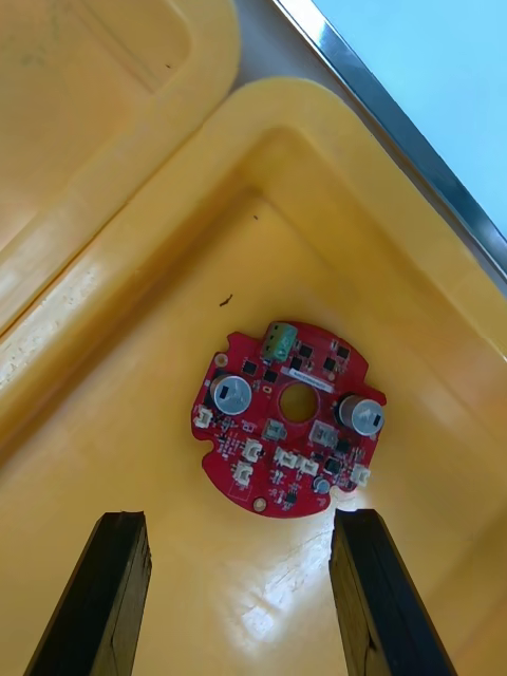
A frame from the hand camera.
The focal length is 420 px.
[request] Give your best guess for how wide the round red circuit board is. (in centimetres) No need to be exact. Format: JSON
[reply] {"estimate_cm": 9}
